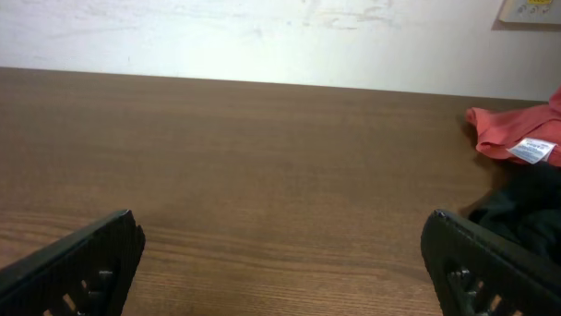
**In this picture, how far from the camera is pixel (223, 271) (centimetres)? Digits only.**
27.0

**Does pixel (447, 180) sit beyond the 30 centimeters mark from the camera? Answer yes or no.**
yes

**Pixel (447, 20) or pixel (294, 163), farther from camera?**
pixel (447, 20)

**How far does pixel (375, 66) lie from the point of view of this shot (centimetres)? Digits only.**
58.3

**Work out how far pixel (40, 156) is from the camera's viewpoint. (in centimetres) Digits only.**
39.3

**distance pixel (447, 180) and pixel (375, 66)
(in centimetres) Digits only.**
29.0

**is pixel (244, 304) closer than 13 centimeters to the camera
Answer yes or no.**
no

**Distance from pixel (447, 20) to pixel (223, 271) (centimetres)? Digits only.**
55.1

